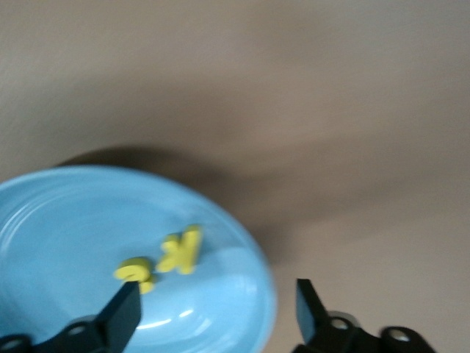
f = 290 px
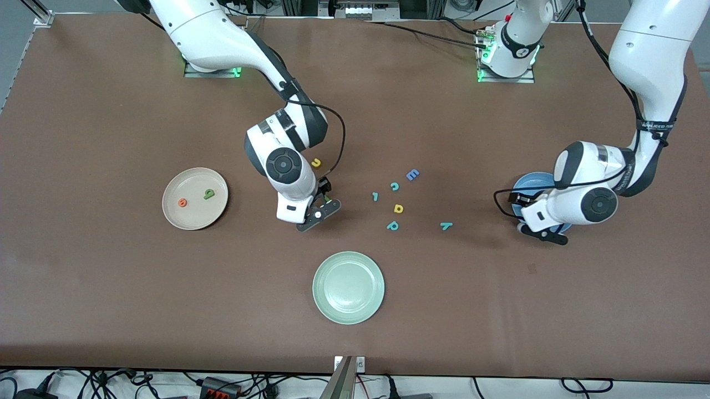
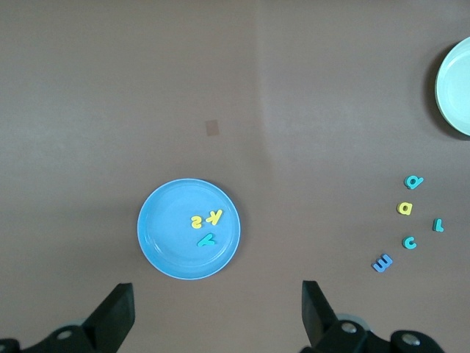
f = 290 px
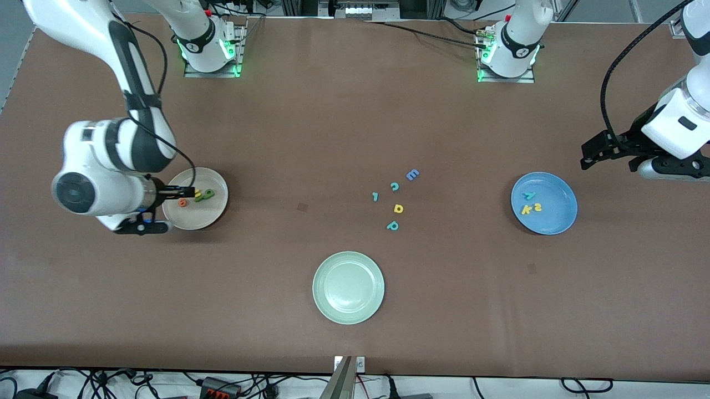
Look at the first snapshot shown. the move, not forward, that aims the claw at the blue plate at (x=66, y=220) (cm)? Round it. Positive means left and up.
(9, 4)
